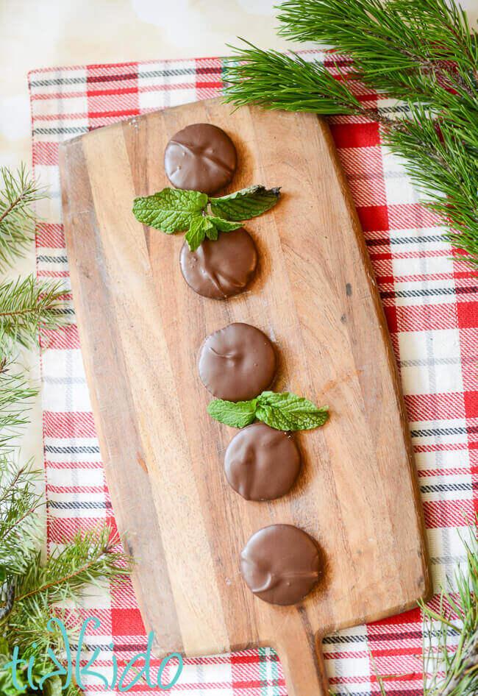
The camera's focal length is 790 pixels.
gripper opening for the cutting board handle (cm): 2.3
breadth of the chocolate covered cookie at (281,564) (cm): 4.4
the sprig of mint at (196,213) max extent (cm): 7.9
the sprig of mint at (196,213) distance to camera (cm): 45.0
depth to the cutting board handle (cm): 44.3
